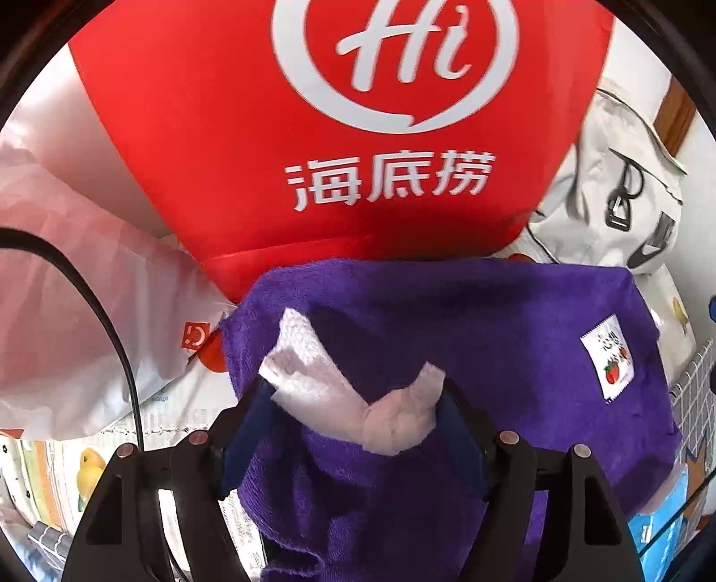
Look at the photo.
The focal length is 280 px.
The estimated depth of the spot at x=518, y=410 from the camera is 0.146 m.
Measured from the camera, the spot at x=468, y=100 is 0.076 m away.
Judging by eye, the spot at x=457, y=116 is 0.083 m from the camera.
The spot at x=543, y=336 is at a depth of 0.167 m.
